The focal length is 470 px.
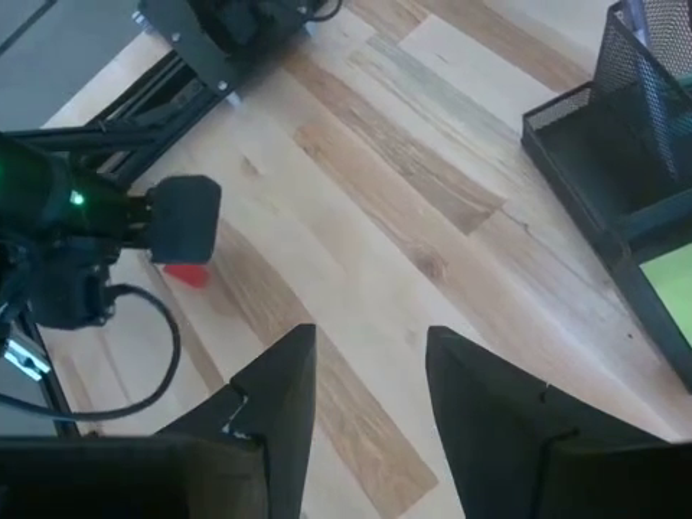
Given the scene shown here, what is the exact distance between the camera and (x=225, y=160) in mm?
457

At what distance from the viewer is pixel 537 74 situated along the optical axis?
38.6 cm

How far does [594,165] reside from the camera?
1.129 feet

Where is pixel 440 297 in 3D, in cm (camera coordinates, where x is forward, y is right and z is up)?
(35.1, 7.0, -2.8)

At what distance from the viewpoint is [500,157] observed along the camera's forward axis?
37.2cm

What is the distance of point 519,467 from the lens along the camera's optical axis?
0.07 m

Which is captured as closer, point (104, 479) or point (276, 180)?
point (104, 479)

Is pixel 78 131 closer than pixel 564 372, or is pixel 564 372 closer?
pixel 564 372

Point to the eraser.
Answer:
[186,271]

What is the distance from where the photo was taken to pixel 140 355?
415 mm

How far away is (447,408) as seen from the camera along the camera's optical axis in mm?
92

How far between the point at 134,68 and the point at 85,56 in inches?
74.16

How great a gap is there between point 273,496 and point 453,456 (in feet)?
0.14

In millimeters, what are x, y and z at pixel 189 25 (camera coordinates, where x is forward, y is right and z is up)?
(485, -165, 246)

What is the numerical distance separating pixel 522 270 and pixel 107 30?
2337 millimetres

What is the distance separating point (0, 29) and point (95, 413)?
282.8 centimetres

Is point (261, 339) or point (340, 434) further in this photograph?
point (261, 339)

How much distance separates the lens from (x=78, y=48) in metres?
2.08
